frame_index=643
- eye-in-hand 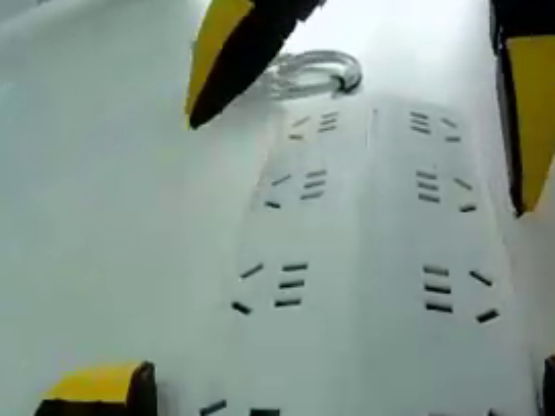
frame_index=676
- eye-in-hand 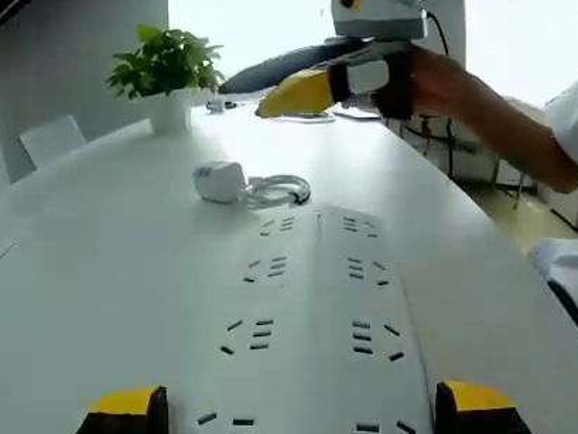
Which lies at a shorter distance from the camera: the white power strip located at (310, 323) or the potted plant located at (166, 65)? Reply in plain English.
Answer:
Measured from the camera, the closer of the white power strip located at (310, 323) and the potted plant located at (166, 65) is the white power strip.
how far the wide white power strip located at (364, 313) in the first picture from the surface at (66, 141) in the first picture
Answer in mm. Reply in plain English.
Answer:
The wide white power strip located at (364, 313) in the first picture and the surface at (66, 141) in the first picture are 257mm apart.
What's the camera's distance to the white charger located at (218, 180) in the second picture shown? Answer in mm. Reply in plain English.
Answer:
The white charger located at (218, 180) in the second picture shown sits 292mm from the camera.
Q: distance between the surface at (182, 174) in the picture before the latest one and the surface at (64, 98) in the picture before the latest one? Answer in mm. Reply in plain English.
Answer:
The estimated distance from the surface at (64, 98) in the picture before the latest one to the surface at (182, 174) in the picture before the latest one is 205mm.
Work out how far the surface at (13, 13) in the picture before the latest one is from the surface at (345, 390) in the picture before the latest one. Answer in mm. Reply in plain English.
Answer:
distance from the surface at (13, 13) in the picture before the latest one to the surface at (345, 390) in the picture before the latest one is roughly 1581mm
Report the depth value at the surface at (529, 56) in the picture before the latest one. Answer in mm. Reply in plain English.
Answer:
As far as I can tell, the surface at (529, 56) in the picture before the latest one is 92mm from the camera.
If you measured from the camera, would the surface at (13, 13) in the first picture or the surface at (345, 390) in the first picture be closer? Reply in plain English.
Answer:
Weighing the surface at (13, 13) in the first picture against the surface at (345, 390) in the first picture for camera distance, the nearer is the surface at (345, 390) in the first picture.
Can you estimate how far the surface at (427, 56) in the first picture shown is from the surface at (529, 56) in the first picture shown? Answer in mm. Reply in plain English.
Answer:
The distance separating the surface at (529, 56) in the first picture shown and the surface at (427, 56) in the first picture shown is roughly 247mm.
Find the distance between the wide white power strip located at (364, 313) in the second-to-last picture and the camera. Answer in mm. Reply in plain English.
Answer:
The estimated depth of the wide white power strip located at (364, 313) in the second-to-last picture from the camera is 109mm.
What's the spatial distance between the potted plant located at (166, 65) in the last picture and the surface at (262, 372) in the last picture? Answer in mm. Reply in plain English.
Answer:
Measured point to point, the potted plant located at (166, 65) in the last picture and the surface at (262, 372) in the last picture are 876mm apart.
